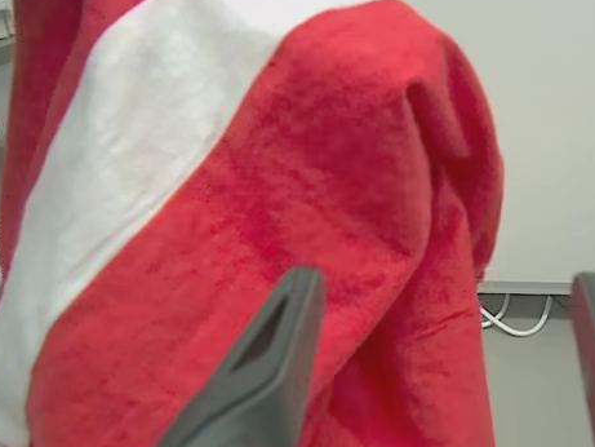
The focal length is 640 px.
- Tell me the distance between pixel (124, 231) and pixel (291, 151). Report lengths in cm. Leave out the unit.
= 3.9
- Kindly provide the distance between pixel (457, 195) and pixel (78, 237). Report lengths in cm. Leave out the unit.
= 8.1
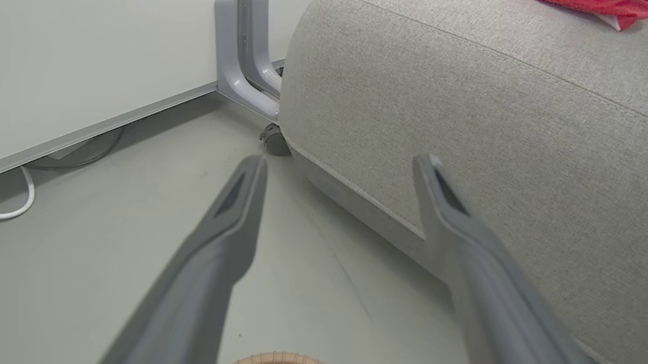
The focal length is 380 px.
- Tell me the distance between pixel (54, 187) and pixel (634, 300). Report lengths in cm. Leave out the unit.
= 71.5
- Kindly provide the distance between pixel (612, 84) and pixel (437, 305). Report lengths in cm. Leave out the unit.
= 34.5
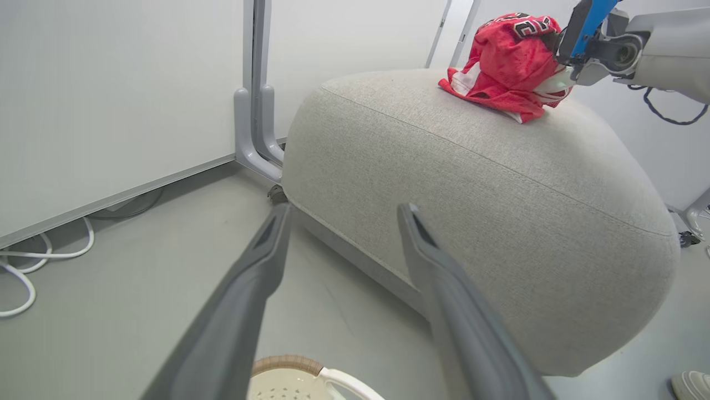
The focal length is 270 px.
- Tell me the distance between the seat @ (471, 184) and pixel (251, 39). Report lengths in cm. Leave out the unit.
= 54.8
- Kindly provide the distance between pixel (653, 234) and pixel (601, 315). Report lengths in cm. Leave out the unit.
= 9.8
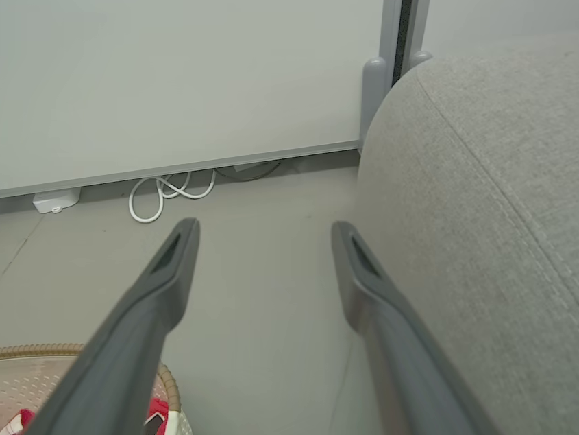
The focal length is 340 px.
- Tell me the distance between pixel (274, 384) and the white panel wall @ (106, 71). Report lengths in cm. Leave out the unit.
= 55.5
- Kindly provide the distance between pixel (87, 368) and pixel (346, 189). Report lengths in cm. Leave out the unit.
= 67.1
